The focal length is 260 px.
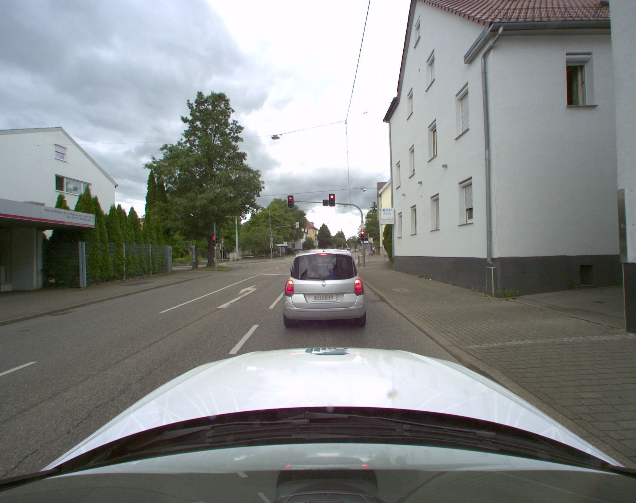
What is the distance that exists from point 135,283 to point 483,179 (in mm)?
16372

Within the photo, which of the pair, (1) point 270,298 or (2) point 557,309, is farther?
(1) point 270,298

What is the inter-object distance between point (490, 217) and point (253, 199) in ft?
88.2

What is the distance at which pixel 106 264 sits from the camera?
13.5 metres

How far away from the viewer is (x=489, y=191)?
700 centimetres

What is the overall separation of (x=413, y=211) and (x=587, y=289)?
765 centimetres

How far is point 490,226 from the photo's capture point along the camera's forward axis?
704 centimetres

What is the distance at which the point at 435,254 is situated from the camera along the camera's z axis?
10555mm

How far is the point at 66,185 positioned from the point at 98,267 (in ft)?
59.8

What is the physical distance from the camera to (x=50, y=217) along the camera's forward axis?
10404 mm

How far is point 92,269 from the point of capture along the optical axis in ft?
41.9

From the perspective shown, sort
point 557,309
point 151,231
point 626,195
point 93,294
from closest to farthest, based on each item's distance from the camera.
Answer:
point 626,195 → point 557,309 → point 93,294 → point 151,231

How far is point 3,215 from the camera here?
8819mm

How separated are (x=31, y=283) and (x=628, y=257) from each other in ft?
64.6

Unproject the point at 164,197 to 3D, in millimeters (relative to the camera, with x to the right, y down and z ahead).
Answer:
(-14921, -5203, 25521)

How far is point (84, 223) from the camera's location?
38.9ft

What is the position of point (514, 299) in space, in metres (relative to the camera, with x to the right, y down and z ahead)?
(4.98, 1.19, 6.47)

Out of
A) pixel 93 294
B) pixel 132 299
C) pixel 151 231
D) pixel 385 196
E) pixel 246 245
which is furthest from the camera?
pixel 246 245

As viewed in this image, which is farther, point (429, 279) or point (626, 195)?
point (429, 279)

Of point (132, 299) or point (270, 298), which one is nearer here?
point (270, 298)

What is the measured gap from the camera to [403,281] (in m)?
10.7

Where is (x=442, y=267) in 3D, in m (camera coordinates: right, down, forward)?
(4.87, 0.61, 10.00)

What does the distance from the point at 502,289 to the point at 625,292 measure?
9.81 feet
